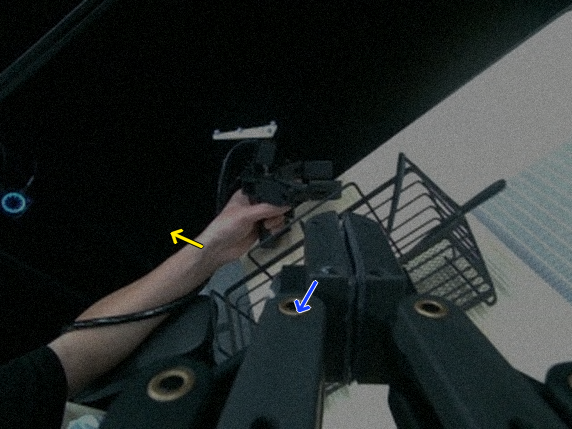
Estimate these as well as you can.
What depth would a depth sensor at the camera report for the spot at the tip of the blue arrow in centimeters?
7.1
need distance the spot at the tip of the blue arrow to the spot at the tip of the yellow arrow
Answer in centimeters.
135.7
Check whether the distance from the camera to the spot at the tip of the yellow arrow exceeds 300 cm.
nope
